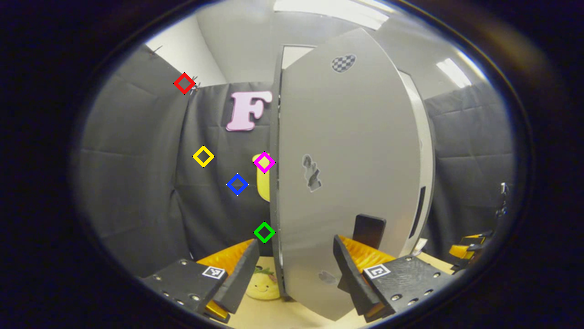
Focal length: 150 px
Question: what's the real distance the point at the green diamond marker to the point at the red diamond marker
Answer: They're about 1416 millimeters apart.

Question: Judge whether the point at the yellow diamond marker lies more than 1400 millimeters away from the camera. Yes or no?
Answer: No

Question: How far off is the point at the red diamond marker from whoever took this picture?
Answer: 740 millimeters, roughly.

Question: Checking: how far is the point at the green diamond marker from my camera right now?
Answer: Roughly 828 millimeters from the viewpoint.

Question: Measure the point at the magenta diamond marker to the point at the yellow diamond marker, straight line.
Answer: About 412 millimeters.

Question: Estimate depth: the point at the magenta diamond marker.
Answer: 838 millimeters, roughly.

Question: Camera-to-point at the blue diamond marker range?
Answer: About 829 millimeters from the camera.

